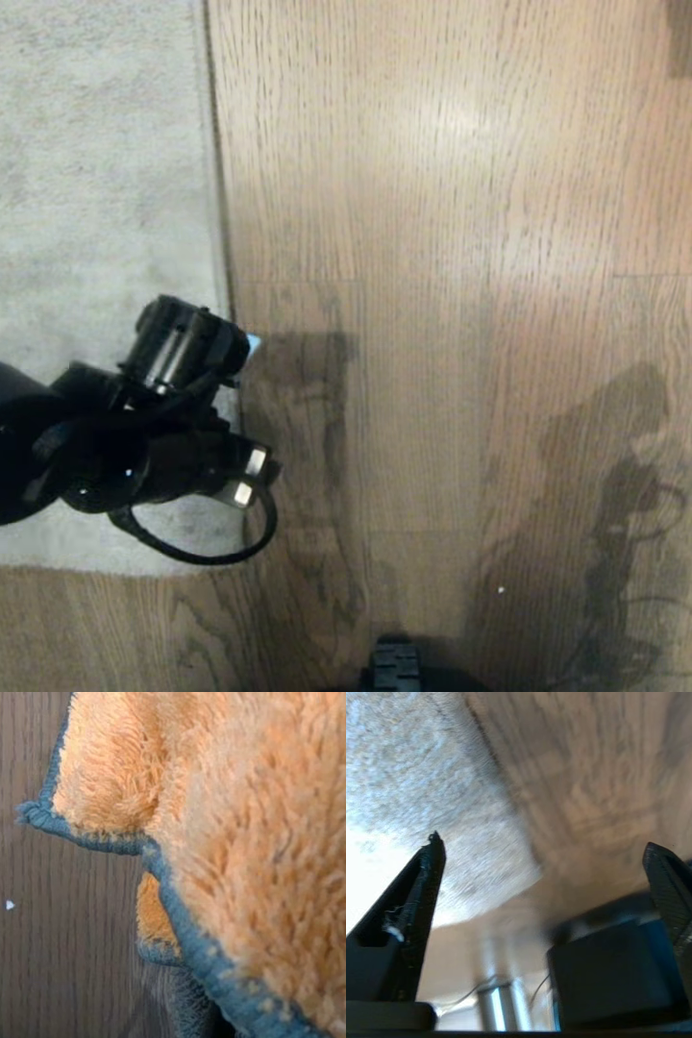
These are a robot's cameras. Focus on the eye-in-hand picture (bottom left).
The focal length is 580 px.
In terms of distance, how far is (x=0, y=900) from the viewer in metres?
0.479

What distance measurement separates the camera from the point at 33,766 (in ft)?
1.438

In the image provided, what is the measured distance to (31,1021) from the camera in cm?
51.6

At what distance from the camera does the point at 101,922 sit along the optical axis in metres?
0.473

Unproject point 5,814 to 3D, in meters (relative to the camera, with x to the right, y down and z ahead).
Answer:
(-0.123, -0.037, 0.454)

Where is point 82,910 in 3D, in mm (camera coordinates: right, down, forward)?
(-71, 36, 472)

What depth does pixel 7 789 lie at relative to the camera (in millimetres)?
447

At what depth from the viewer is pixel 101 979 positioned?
0.491 metres

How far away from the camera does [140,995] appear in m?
0.491

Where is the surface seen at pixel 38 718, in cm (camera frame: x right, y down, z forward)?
(-9.1, -10.1, 42.6)

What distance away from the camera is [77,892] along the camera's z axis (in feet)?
1.532

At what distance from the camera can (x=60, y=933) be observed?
0.482m
